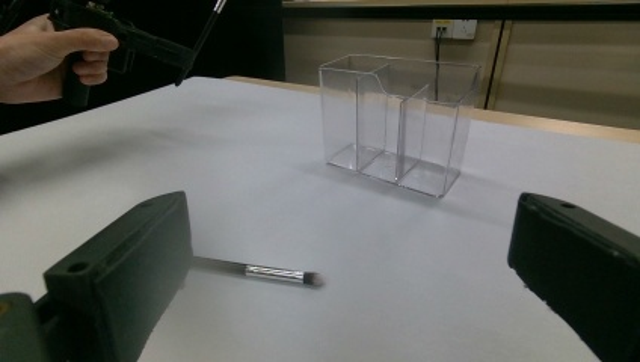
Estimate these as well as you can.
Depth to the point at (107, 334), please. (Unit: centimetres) 5.7
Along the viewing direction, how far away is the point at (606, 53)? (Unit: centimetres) 113.9
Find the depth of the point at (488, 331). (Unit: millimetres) 179
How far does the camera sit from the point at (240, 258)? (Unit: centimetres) 23.9
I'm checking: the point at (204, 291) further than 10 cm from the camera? yes
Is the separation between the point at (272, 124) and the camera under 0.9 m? yes
